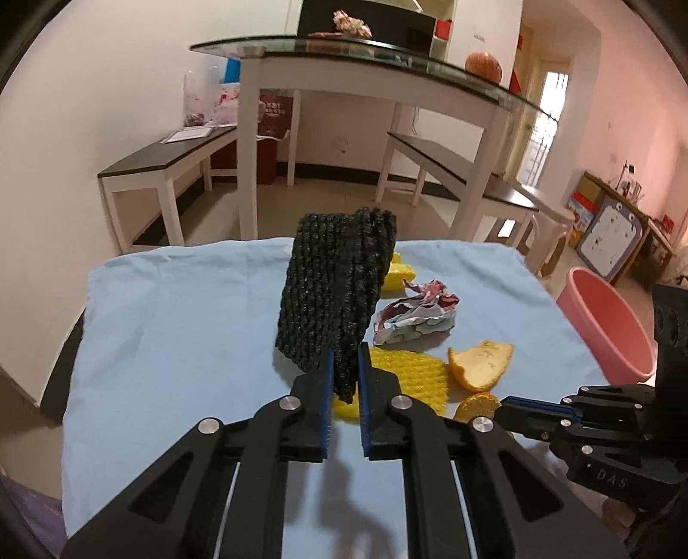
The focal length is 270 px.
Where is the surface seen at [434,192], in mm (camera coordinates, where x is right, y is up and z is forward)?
(688, 696, 1863)

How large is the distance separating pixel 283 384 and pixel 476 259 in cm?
25.9

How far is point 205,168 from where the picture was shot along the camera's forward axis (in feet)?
4.485

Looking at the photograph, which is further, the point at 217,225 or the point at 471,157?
the point at 471,157

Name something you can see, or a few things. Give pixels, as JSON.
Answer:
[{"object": "glass dining table", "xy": [387, 64]}, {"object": "pink bin", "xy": [610, 323]}, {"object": "black foam net sleeve", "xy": [336, 296]}]

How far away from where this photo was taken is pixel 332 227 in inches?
5.34

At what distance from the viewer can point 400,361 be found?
0.177m

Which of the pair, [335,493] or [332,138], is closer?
[335,493]

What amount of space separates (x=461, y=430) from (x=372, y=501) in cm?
9.2

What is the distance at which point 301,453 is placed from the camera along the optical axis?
0.211 feet

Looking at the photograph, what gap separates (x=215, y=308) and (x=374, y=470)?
6.50 inches

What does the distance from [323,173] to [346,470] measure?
5.900 ft

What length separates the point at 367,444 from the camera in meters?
0.066

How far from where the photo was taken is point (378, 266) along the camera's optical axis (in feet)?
0.388

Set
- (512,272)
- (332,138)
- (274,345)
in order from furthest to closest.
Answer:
(332,138) → (512,272) → (274,345)

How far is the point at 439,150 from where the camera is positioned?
113.3 centimetres

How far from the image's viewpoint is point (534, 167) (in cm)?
233.9

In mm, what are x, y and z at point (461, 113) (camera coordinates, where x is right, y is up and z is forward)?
(275, 402, 486)
